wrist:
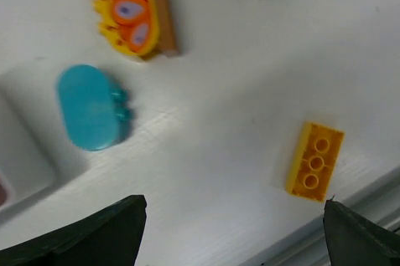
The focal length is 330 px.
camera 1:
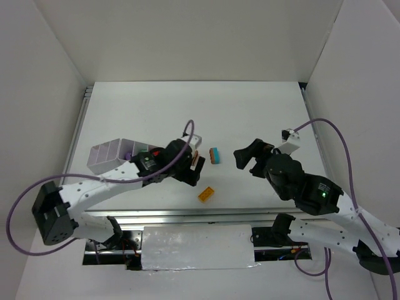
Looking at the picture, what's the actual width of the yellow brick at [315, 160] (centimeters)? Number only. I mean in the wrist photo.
3.6

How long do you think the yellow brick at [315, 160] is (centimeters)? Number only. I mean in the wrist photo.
6.3

